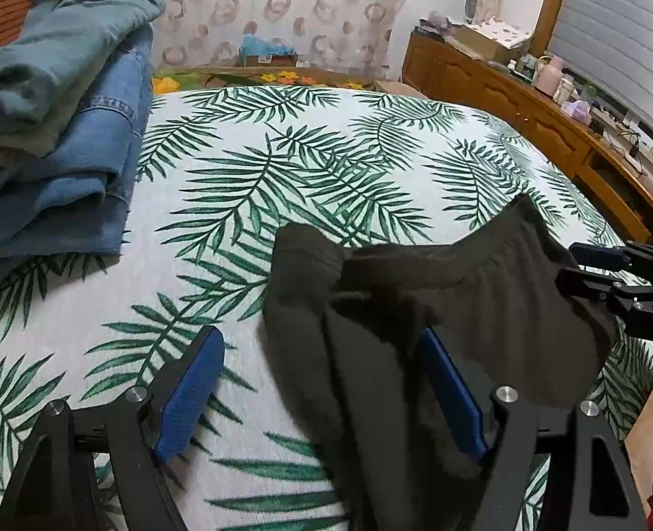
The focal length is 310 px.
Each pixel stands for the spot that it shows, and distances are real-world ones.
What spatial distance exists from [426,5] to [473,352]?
7.817 ft

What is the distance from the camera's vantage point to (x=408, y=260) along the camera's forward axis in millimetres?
140

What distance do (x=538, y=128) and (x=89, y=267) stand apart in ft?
5.238

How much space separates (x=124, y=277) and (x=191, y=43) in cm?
194.1

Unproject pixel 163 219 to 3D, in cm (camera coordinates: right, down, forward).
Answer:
(-10.0, -2.7, 17.3)

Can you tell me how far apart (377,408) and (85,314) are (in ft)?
0.473

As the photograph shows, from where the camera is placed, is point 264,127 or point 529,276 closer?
point 529,276

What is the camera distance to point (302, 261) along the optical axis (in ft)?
0.445

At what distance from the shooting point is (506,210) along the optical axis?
0.682ft

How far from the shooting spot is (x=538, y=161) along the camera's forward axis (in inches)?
14.31

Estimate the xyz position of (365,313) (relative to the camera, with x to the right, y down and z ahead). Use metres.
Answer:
(0.017, 0.021, 0.134)

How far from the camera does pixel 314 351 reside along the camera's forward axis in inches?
4.93

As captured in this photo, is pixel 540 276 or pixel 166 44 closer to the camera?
pixel 540 276

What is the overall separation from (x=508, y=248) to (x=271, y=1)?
6.477 ft

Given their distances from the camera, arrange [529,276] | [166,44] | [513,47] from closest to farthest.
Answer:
1. [529,276]
2. [513,47]
3. [166,44]

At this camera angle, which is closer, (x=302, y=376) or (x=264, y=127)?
(x=302, y=376)

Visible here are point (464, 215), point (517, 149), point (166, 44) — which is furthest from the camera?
point (166, 44)

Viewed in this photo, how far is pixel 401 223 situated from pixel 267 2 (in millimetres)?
1932

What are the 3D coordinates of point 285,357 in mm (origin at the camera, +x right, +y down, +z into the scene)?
(-17, 39, 128)

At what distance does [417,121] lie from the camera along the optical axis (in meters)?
0.340

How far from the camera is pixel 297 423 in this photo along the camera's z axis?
0.116m

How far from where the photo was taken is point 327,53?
1686 mm

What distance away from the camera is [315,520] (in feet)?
0.300
